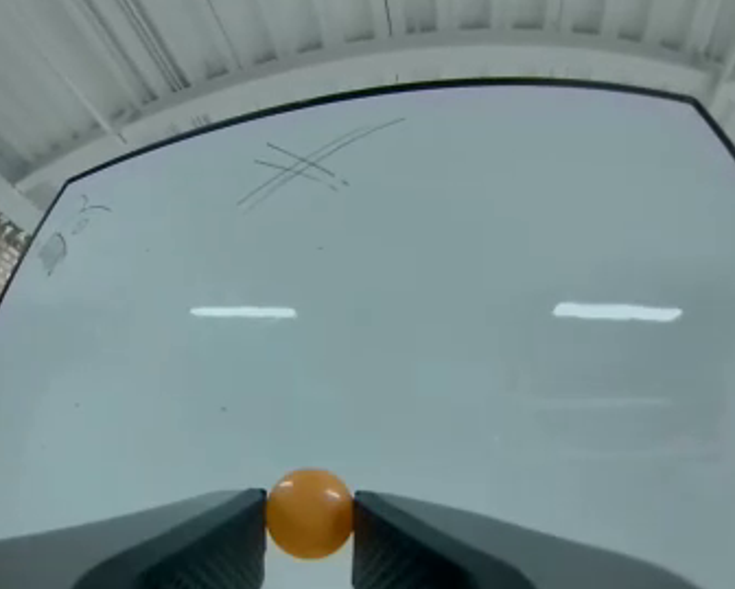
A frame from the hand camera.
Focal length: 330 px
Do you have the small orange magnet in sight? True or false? true
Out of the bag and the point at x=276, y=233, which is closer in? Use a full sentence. I'd need a view that shows the bag, and this one doesn't.
